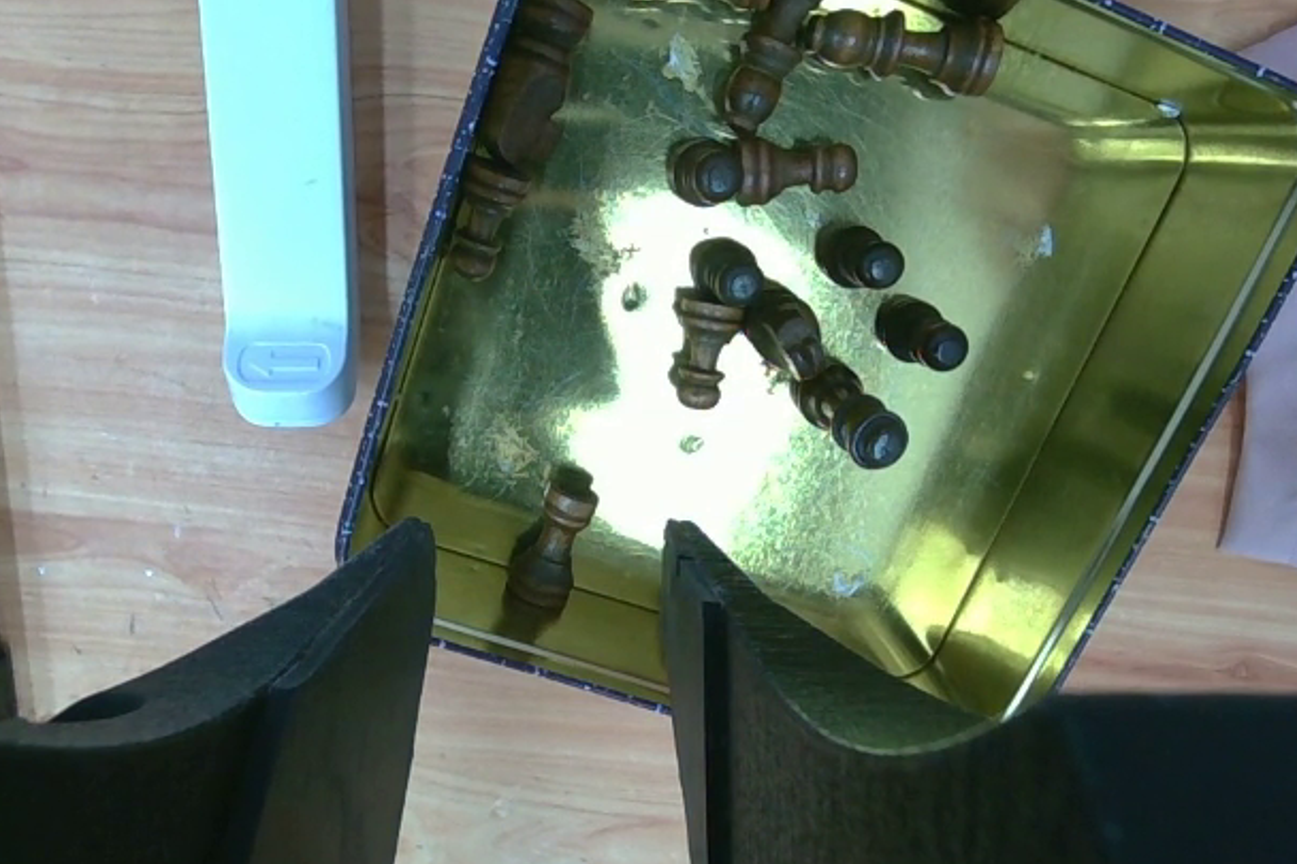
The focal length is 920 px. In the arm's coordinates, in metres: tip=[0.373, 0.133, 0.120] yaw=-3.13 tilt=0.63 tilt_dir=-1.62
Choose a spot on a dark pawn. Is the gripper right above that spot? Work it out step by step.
Dark pawn: at (920, 336)
Spot straight below the gripper: (547, 413)
Gap right in the picture ~ 0.089 m
Gap up in the picture ~ 0.023 m
Picture right, in the arm's axes = (cos(yaw), sin(yaw)) = (cos(-3.13), sin(-3.13)) = (-1.000, -0.012)
Picture up, in the arm's axes = (-sin(yaw), cos(yaw)) = (0.012, -1.000)
Move = gap right * picture right + gap up * picture up = 0.089 * (-1.000, -0.012) + 0.023 * (0.012, -1.000) = (-0.089, -0.024) m
Target = tip + move = (0.373, 0.133) + (-0.089, -0.024) = (0.284, 0.109) m
Length of the move = sqrt((-0.089)**2 + (-0.024)**2) = 0.092 m
Lined up (within 0.02 m)? 0.092 >= 0.02, so no
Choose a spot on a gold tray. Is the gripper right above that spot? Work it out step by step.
Gold tray: at (1101, 201)
Spot straight below the gripper: (547, 413)
Gap right in the picture ~ 0.142 m
Gap up in the picture ~ 0.054 m
Picture right, in the arm's axes = (cos(yaw), sin(yaw)) = (cos(-3.13), sin(-3.13)) = (-1.000, -0.012)
Picture up, in the arm's axes = (-sin(yaw), cos(yaw)) = (0.012, -1.000)
Move = gap right * picture right + gap up * picture up = 0.142 * (-1.000, -0.012) + 0.054 * (0.012, -1.000) = (-0.141, -0.056) m
Target = tip + move = (0.373, 0.133) + (-0.141, -0.056) = (0.232, 0.077) m
Length of the move = sqrt((-0.141)**2 + (-0.056)**2) = 0.152 m
Lined up (within 0.02 m)? 0.152 >= 0.02, so no
